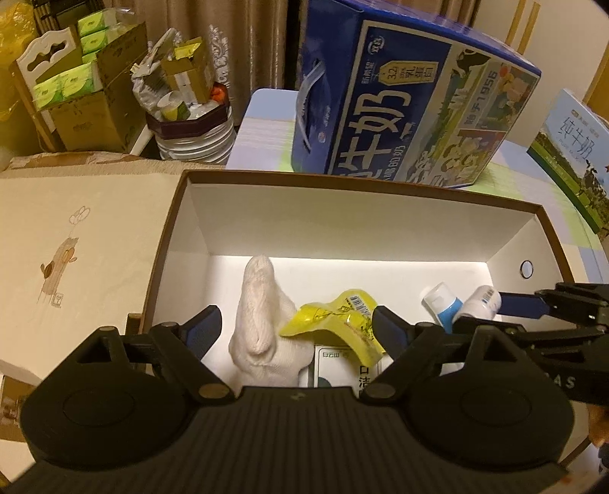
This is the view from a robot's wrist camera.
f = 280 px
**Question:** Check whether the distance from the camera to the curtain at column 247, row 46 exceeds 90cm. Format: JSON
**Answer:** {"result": true}

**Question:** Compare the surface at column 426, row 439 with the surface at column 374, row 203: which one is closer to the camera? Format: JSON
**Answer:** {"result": "surface at column 426, row 439"}

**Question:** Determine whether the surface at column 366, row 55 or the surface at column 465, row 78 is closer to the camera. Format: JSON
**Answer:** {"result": "surface at column 366, row 55"}

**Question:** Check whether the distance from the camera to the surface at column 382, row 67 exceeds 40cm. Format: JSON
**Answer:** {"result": false}

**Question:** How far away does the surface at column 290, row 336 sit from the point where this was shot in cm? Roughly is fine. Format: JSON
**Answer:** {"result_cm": 20}

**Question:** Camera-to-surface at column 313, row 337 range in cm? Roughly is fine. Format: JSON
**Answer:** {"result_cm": 21}

